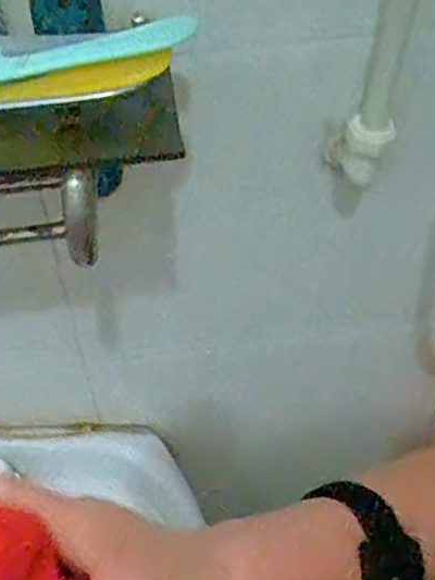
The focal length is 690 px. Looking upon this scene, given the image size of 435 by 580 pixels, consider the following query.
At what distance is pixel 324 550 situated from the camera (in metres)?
0.33

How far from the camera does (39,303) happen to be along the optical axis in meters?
0.59

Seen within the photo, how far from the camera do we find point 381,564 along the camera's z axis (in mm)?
326

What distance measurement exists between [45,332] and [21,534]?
399 millimetres

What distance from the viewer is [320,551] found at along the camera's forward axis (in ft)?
1.06

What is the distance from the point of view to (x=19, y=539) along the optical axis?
0.23m

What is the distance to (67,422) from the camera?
0.70 m

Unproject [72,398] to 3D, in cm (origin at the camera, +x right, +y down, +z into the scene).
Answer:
(-14.5, 10.8, 68.0)

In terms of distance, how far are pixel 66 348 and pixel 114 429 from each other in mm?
125

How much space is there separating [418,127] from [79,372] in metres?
0.37

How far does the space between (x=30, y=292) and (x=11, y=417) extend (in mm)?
175

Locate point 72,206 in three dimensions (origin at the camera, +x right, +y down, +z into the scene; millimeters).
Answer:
(-74, -42, 344)

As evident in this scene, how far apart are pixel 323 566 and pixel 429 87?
1.131ft

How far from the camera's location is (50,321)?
0.60 m

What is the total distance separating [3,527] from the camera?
229mm

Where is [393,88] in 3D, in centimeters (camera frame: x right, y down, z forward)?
(12.7, -14.7, 51.0)

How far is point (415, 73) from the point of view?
49.6cm
